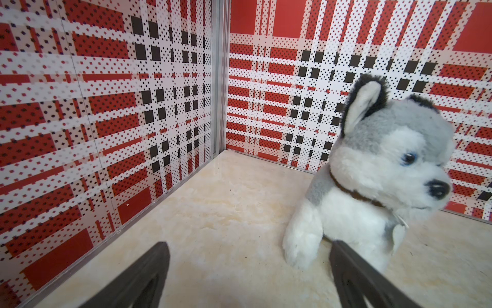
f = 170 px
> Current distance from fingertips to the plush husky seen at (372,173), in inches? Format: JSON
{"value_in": 5.6}
